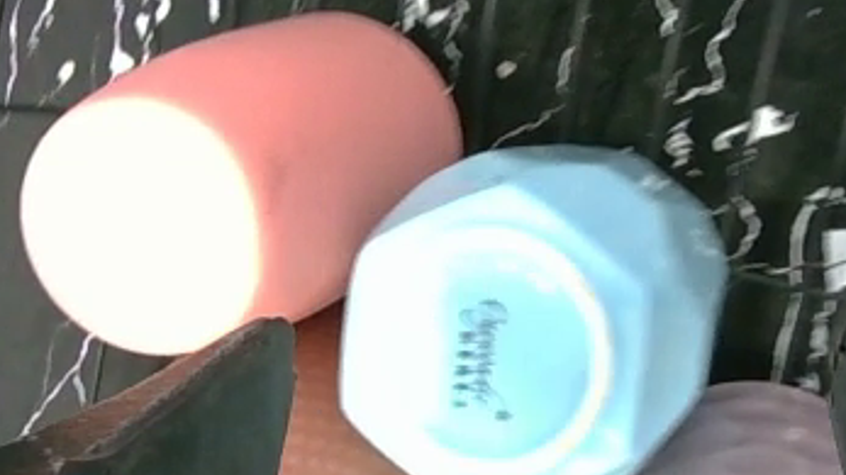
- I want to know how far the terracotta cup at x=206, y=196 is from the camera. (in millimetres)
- Approximately 179 mm.
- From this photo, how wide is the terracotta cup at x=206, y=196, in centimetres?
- I'd estimate 6.3 cm.
